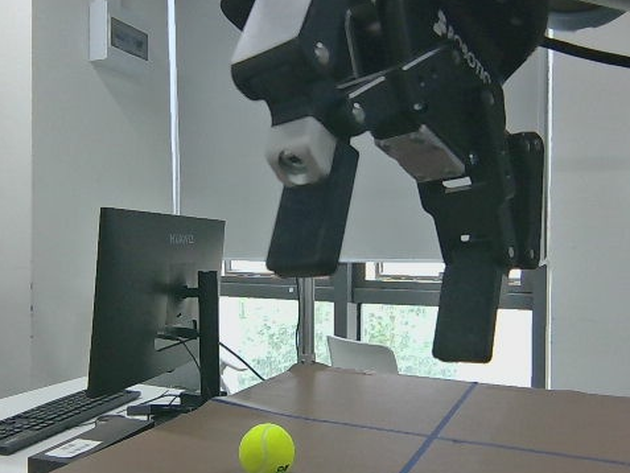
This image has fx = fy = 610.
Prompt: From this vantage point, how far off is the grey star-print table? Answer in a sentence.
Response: No grey star-print table in view, so I can't say.

Prompt: If you stretched a string from the spot at pixel (457, 61) straight to the spot at pixel (484, 219), how long would it be? Answer in a sentence.
Response: It's about 0.06 meters.

Prompt: Which one is closer up, the spot at pixel (46, 344) or the keyboard? Answer in a sentence.
Response: The keyboard is closer to the camera.

Prompt: Give the pixel coordinates of the black monitor.
Response: (153, 304)

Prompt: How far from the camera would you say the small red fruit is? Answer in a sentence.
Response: I don't see a small red fruit.

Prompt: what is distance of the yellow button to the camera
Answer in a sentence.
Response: This photo doesn't show any yellow button.

